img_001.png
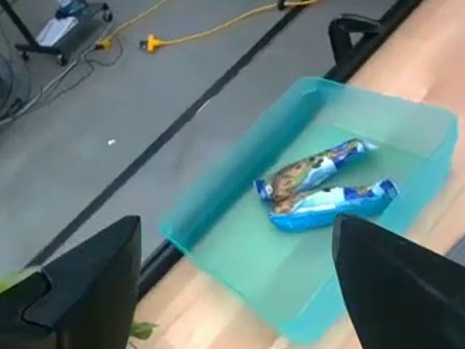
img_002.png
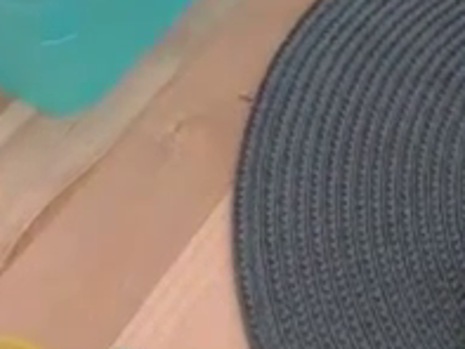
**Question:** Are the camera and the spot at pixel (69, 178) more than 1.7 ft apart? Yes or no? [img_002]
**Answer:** No

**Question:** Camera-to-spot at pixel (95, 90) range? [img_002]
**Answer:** 1 ft

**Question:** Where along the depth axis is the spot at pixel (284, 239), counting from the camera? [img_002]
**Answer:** 1 ft

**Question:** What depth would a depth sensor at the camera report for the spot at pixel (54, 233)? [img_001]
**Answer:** 7 ft

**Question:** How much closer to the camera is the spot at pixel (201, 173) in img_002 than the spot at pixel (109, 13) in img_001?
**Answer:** 10 ft

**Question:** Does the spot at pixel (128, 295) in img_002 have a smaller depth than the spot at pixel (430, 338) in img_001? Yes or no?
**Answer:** No

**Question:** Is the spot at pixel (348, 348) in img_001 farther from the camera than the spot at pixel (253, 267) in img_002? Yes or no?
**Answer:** Yes

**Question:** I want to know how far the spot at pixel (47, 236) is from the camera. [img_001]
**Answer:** 7 ft

